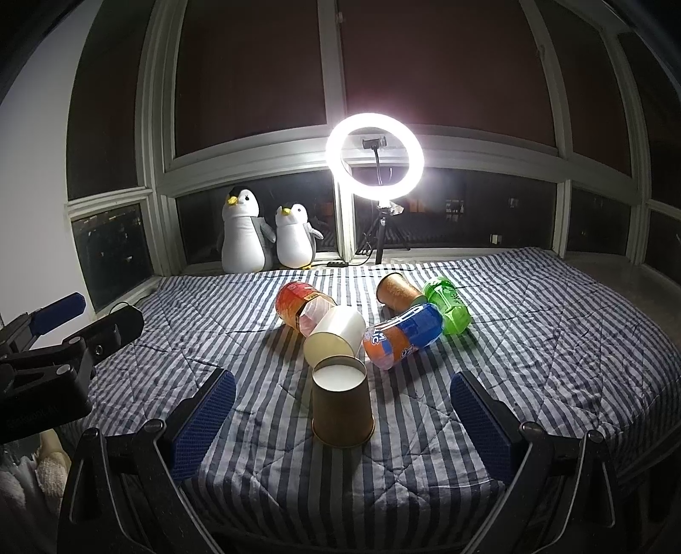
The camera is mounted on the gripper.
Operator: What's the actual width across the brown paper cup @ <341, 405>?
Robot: Roughly 5.8 centimetres
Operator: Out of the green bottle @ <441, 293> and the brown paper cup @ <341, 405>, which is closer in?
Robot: The brown paper cup
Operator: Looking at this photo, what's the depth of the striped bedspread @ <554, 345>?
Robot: Roughly 35.2 centimetres
